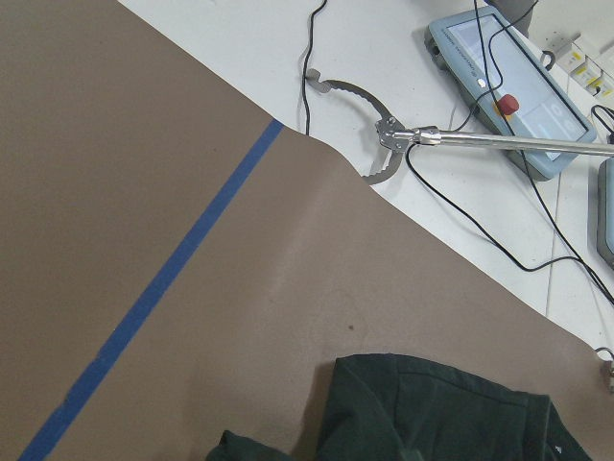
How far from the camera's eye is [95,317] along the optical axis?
23.6cm

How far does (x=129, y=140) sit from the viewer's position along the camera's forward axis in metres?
0.29

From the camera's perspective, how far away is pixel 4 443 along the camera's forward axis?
0.649 ft

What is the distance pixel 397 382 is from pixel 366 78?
16.62 inches

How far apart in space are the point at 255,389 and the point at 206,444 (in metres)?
0.04

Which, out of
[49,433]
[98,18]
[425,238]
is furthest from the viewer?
[425,238]

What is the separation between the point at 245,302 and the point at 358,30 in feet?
1.60

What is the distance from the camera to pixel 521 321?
1.245 ft

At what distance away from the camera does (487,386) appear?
0.32 m

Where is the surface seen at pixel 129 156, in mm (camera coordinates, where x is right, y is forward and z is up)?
(-112, 281, 48)

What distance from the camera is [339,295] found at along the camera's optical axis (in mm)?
309

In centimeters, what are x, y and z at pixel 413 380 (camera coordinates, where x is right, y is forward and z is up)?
(7.1, 29.9, -9.9)

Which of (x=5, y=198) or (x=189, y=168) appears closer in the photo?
(x=5, y=198)

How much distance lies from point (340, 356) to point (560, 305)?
42.5 cm

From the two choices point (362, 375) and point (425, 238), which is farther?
point (425, 238)

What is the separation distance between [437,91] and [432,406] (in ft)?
1.60

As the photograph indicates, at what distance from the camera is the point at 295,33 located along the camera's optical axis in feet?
1.84

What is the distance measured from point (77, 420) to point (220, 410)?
0.231 feet

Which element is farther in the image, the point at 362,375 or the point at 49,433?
the point at 362,375

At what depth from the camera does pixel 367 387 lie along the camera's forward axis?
0.912 feet

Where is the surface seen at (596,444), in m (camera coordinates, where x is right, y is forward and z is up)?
(0.236, 0.361, -0.172)

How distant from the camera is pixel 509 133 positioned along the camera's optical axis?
2.096 feet

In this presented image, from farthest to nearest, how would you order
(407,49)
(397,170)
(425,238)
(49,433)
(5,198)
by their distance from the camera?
(407,49)
(397,170)
(425,238)
(5,198)
(49,433)
